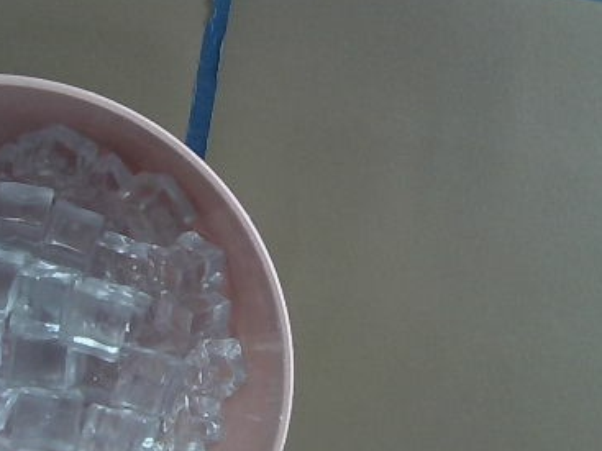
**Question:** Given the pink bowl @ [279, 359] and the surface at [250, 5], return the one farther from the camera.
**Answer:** the surface at [250, 5]

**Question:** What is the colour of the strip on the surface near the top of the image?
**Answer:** The strip is blue.

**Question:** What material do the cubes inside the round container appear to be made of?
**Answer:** The cubes appear to be made of ice or a clear plastic resembling it.

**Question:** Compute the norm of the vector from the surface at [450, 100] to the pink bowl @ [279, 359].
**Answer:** ~158 mm

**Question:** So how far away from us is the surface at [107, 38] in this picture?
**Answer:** ~343 mm

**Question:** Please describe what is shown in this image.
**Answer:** The image shows a round container filled with transparent cubes, resting on a plain flat surface that has a narrow strip running along it.

